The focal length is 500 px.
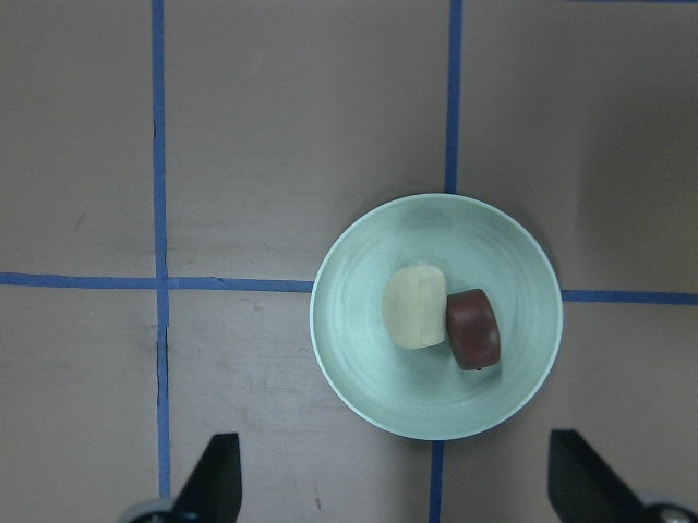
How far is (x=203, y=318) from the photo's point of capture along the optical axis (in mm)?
436

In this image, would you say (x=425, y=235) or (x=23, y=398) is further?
(x=23, y=398)

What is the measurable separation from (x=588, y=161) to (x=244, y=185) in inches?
11.11

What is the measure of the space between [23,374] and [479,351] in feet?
1.303

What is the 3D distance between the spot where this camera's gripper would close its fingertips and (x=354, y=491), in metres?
0.324

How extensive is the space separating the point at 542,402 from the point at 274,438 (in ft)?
0.772

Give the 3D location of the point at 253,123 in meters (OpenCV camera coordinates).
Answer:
(-0.083, -0.113, 0.416)

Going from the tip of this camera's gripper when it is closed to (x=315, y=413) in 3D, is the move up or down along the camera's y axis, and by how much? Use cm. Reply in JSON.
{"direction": "down", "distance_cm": 7.6}

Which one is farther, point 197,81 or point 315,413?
point 315,413

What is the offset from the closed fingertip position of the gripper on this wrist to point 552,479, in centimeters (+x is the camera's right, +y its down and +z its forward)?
(4.5, 0.4, -1.6)

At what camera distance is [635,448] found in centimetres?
43.3

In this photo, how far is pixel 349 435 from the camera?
0.443 meters

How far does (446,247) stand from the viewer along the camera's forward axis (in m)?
0.419

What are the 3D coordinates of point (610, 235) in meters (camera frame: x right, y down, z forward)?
(0.211, -0.020, 0.414)

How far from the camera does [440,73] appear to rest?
406 millimetres

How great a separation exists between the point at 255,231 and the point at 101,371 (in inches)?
7.35

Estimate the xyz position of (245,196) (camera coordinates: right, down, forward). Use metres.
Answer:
(-0.090, -0.054, 0.423)

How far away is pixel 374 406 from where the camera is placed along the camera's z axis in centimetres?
42.3

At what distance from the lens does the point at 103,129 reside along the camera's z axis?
421 mm

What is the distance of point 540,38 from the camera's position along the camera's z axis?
1.311 ft

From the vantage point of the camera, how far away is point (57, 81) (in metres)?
0.419

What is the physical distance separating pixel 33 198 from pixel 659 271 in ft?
1.741

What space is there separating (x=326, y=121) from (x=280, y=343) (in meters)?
0.192

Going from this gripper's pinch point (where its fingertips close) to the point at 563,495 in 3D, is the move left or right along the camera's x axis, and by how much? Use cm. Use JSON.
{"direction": "right", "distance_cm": 4.5}
